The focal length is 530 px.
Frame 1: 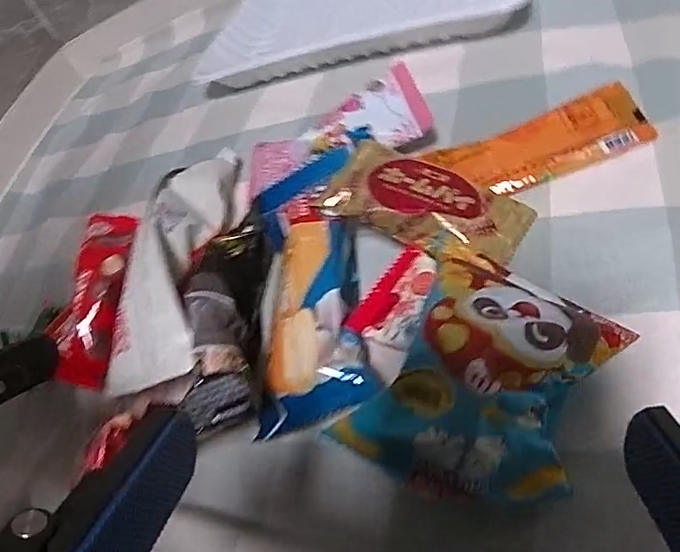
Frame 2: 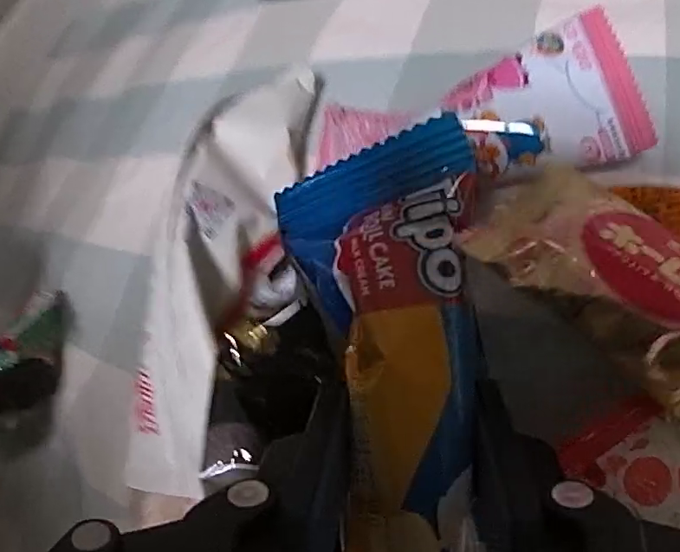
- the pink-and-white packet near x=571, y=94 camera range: 5.3 inches
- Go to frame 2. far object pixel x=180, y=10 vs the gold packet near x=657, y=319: pixel x=180, y=10
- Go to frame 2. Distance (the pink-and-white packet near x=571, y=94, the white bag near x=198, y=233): 4.9 inches
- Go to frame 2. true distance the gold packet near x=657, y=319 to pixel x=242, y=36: 10.4 inches
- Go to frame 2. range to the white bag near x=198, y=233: 6.8 inches
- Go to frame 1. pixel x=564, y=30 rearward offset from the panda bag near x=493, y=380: 5.5 inches
